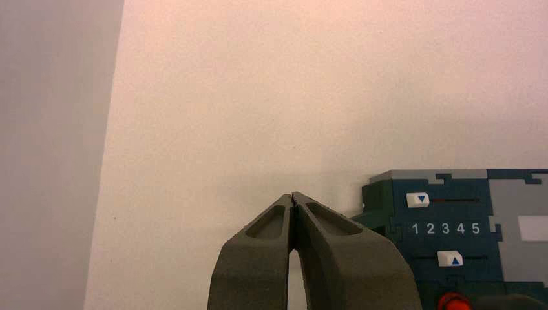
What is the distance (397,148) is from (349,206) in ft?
0.35

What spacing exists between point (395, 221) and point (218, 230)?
22.0 centimetres

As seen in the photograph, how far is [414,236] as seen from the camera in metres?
0.28

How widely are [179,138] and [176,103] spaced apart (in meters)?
0.06

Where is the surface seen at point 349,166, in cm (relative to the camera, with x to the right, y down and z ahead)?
(10.6, 1.4, 38.7)

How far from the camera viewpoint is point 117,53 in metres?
0.44

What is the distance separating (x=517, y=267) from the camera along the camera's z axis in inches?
10.69

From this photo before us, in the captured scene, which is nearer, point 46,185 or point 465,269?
point 465,269

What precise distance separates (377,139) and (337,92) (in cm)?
9.0

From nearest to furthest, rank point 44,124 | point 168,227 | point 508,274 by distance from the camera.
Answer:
1. point 508,274
2. point 44,124
3. point 168,227

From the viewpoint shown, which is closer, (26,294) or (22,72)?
(22,72)

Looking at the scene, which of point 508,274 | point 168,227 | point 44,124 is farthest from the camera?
point 168,227

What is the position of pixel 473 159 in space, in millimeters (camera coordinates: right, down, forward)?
(276, 4, 383)

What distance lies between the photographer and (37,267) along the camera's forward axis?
0.33 m

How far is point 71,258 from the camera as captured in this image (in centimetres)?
36.7

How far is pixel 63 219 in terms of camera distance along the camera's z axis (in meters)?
0.36

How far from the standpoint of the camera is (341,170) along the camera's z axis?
0.39 metres

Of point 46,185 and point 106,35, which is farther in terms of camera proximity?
point 106,35

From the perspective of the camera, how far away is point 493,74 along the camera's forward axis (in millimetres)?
409

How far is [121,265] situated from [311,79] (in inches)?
14.58

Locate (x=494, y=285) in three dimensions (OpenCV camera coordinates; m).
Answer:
(0.214, 0.125, 0.269)

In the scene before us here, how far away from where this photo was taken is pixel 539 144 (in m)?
0.39

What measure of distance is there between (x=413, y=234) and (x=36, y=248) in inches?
16.63
